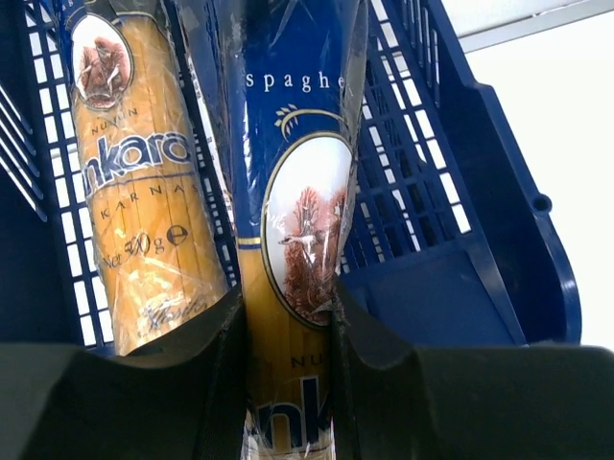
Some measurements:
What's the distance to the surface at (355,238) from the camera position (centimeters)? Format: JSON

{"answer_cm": 20.9}

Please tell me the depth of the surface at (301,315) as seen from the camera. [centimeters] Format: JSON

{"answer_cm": 10.5}

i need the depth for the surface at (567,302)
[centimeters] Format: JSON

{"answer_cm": 15.6}

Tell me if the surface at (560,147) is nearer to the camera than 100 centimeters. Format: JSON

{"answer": true}

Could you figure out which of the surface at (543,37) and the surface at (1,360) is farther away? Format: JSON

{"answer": "surface at (543,37)"}

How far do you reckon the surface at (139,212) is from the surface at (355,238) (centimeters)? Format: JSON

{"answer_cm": 11.0}

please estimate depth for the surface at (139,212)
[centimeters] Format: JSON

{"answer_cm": 16.5}

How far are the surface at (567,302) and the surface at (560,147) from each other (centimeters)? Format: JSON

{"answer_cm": 37.0}

